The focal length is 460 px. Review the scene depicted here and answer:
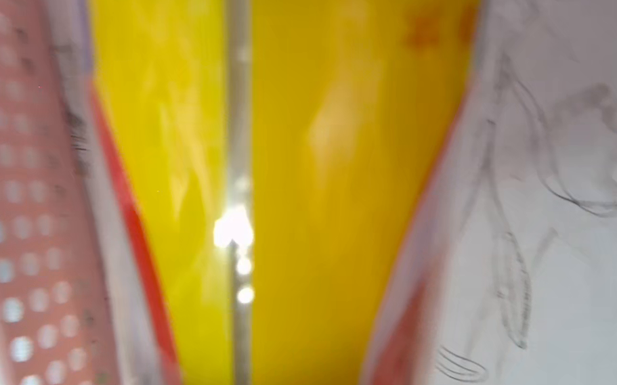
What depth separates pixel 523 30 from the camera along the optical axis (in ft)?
0.686

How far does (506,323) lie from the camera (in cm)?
21.0

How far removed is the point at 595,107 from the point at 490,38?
5.2 cm

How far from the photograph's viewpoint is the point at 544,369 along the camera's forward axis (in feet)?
0.682

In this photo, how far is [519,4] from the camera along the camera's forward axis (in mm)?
210

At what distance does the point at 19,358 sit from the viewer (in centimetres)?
16.5

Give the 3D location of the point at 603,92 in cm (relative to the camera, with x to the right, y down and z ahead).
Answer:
(12.3, -3.9, 20.5)

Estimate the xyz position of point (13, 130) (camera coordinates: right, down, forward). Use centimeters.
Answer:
(-13.0, -2.5, 19.3)

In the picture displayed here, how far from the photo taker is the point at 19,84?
0.204 meters

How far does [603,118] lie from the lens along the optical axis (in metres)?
0.205

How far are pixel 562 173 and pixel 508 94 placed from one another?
39mm

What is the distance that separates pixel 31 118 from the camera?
207 mm

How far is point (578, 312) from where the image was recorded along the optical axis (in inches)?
8.11

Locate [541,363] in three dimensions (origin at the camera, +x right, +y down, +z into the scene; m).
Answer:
(0.103, 0.071, 0.208)
